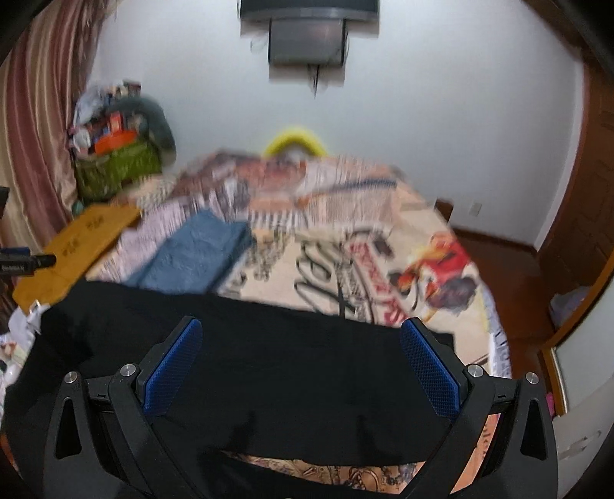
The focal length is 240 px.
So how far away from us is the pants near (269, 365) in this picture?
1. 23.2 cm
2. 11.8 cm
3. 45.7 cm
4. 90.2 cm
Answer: 1
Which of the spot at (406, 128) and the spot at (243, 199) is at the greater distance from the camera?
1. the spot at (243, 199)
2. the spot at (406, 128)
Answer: 2
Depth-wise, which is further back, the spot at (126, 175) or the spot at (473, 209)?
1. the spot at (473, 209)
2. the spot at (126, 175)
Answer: 1
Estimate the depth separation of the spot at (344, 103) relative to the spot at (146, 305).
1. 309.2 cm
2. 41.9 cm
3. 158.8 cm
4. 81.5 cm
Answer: 4
